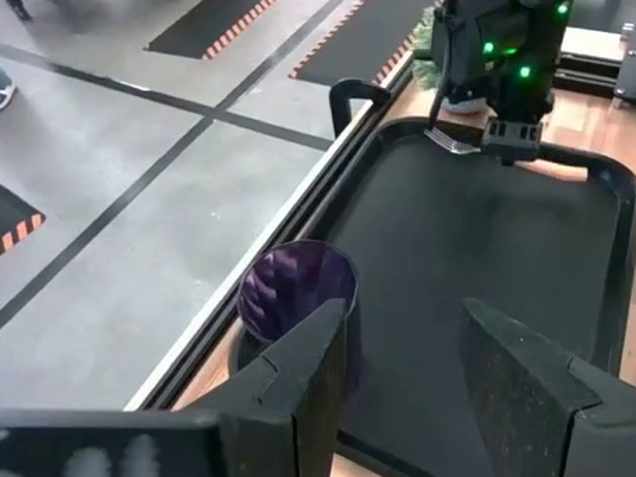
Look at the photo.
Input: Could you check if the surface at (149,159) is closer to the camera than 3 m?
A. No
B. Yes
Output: B
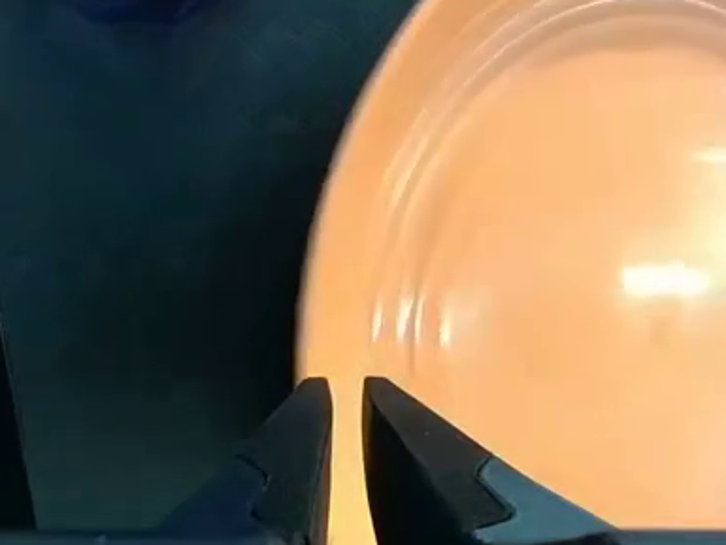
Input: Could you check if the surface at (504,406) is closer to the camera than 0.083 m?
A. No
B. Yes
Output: A
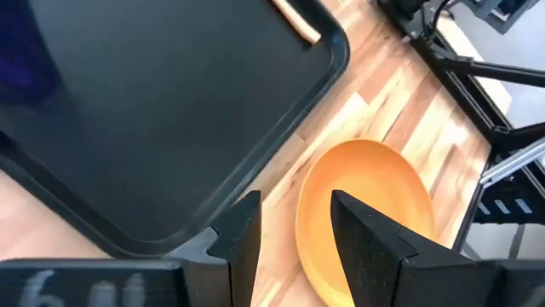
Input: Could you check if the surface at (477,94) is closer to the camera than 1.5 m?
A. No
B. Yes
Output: B
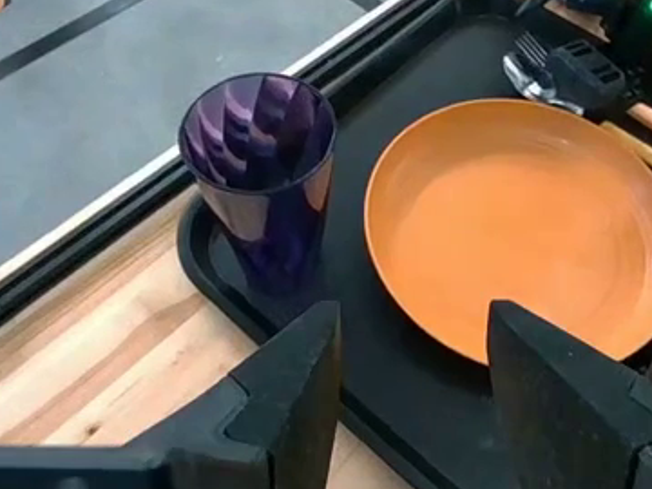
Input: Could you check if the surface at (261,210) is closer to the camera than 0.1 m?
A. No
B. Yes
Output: A
